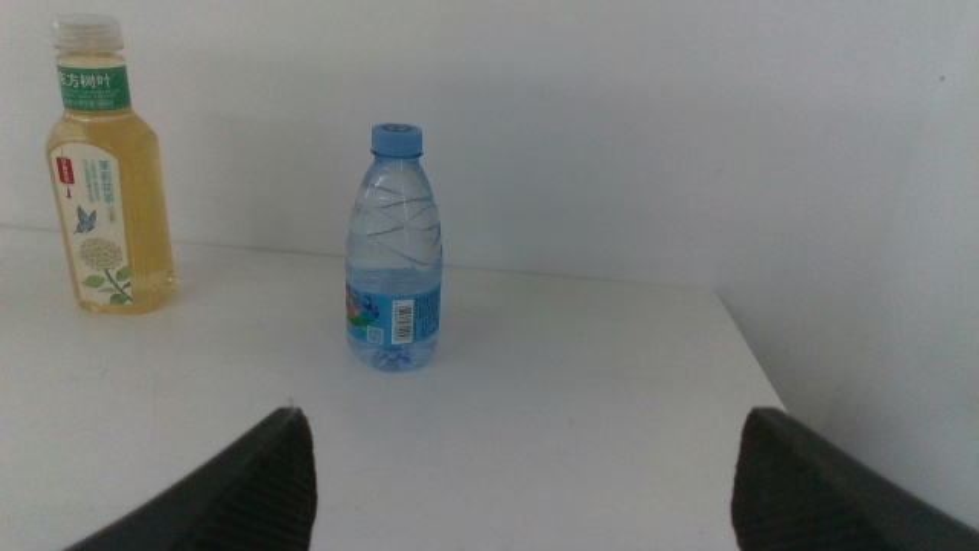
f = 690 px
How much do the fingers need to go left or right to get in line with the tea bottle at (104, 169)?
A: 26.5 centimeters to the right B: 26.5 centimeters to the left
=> B
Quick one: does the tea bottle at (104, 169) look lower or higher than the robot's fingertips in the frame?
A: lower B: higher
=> B
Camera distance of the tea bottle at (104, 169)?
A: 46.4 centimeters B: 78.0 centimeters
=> A
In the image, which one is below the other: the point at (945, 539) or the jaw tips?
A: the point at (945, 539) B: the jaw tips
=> A
